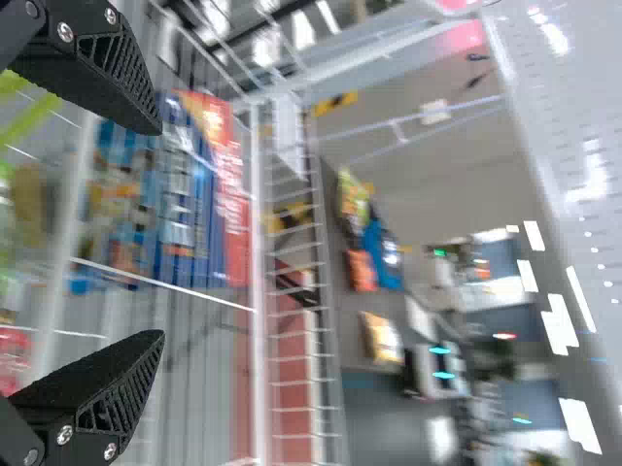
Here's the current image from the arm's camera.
| blue pack position in the image | (382, 254) |
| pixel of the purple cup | No purple cup visible |
